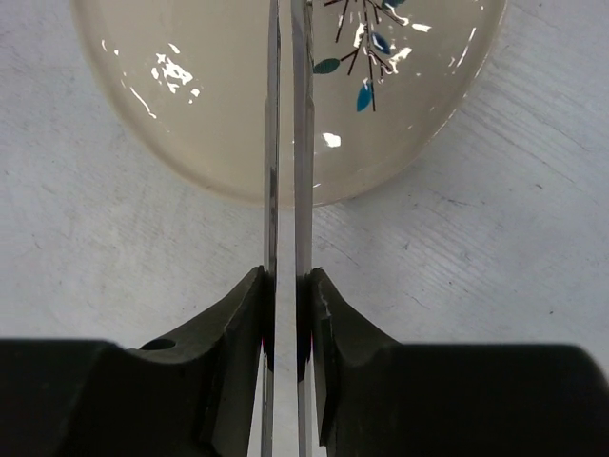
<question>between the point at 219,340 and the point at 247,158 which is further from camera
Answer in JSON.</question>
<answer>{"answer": "point at 247,158"}</answer>
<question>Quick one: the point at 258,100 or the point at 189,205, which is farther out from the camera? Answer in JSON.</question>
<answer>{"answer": "point at 189,205"}</answer>
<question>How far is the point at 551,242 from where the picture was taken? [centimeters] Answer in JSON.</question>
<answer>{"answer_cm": 18.1}</answer>
